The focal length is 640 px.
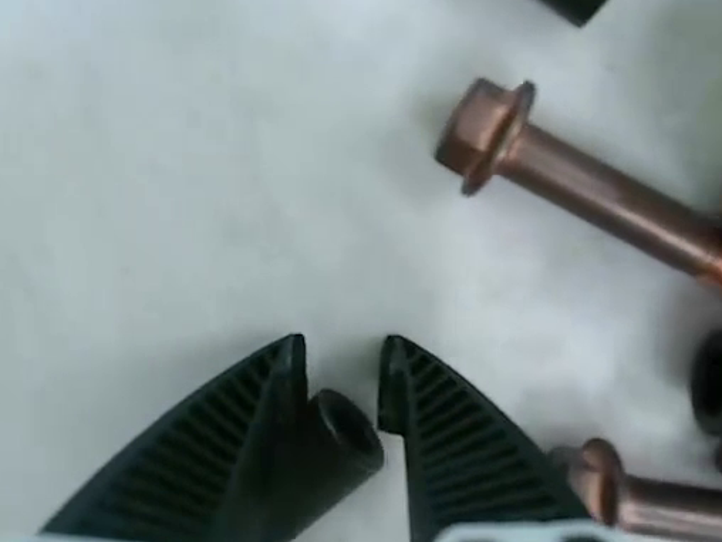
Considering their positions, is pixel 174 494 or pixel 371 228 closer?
pixel 174 494

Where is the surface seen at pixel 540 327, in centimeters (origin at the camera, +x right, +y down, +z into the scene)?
(3.6, 1.1, 12.8)

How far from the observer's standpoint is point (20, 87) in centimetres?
13.3

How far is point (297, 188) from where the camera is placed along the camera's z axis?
0.415 ft

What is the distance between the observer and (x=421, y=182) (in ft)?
0.408

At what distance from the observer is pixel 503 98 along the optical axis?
11.1 cm

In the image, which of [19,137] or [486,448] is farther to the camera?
[19,137]

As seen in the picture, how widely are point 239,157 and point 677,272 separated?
0.088 metres

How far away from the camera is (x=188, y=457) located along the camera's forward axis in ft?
0.317

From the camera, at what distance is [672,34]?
0.114 metres

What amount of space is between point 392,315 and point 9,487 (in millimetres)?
102

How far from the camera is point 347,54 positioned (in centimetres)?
12.1

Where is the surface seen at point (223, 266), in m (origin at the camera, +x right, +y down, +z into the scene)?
(-0.028, -0.001, 0.132)

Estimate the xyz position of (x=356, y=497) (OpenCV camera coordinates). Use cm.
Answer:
(-0.1, 5.0, 14.4)

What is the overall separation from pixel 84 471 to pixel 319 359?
0.210ft

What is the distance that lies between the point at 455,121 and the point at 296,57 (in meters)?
0.034

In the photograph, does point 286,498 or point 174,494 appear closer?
point 174,494

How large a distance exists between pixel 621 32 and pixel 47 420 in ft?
0.478

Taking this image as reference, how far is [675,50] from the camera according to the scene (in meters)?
0.115

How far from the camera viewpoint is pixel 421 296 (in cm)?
12.8
